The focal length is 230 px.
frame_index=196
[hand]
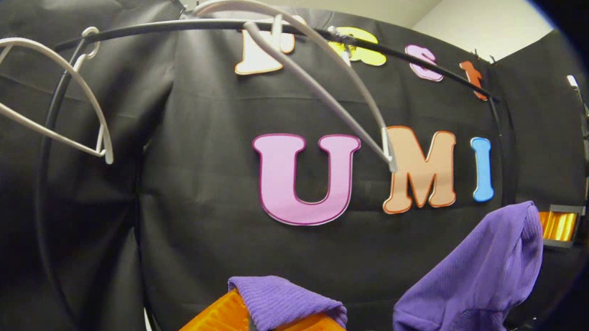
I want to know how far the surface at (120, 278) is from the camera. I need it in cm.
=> 40.1 cm
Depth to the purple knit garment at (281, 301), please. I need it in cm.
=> 10.0 cm
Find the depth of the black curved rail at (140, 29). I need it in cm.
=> 19.2 cm
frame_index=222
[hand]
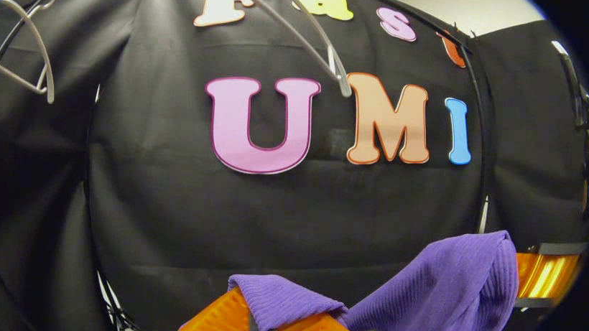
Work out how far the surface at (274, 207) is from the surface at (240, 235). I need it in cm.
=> 11.8 cm
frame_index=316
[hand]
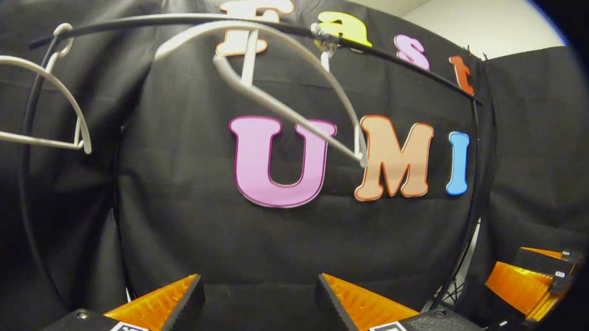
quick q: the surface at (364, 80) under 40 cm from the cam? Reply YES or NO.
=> NO
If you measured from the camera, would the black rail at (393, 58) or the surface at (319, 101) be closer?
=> the black rail at (393, 58)
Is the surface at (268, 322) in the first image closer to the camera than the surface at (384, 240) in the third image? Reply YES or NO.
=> YES
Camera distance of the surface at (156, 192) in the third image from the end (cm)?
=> 54.4 cm
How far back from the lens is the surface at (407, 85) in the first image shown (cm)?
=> 69.7 cm
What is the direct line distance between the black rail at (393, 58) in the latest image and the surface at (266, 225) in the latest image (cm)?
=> 54.5 cm
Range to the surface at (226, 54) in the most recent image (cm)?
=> 61.2 cm
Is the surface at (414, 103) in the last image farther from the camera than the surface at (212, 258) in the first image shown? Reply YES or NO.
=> YES
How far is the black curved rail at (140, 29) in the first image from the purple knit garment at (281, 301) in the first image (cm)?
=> 34.8 cm
